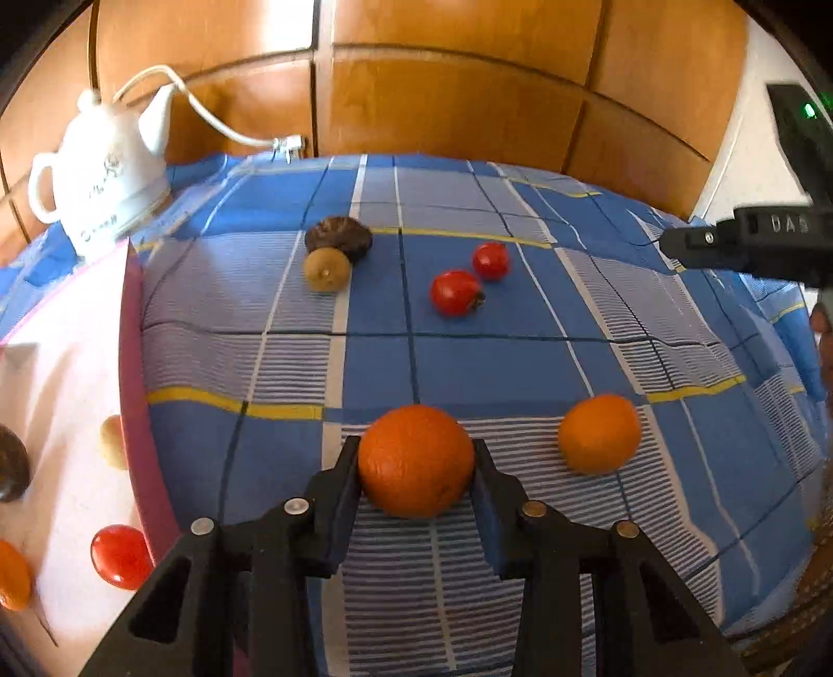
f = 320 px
Prompt: Depth of the orange from the viewer? No need to be exact.
Response: The depth is 9 centimetres.

Prompt: Planning a pinch grasp on the orange: how wide is it? No need to be exact.
Response: I'd estimate 4 centimetres.

